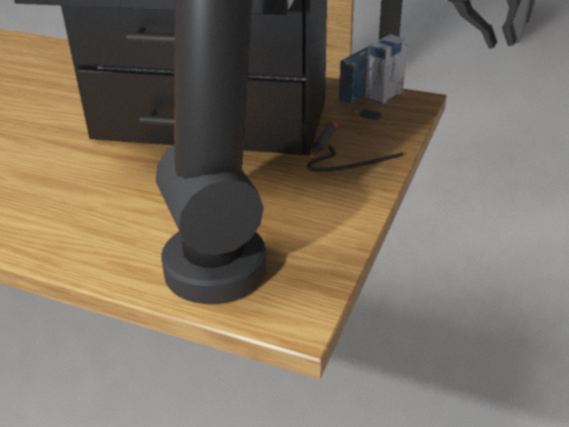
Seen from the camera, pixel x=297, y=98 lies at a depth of 93.3 centimetres.
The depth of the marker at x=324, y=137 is 101.2 centimetres.
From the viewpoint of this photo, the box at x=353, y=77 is 110.9 centimetres away.
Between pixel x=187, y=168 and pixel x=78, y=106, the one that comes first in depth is pixel x=187, y=168.
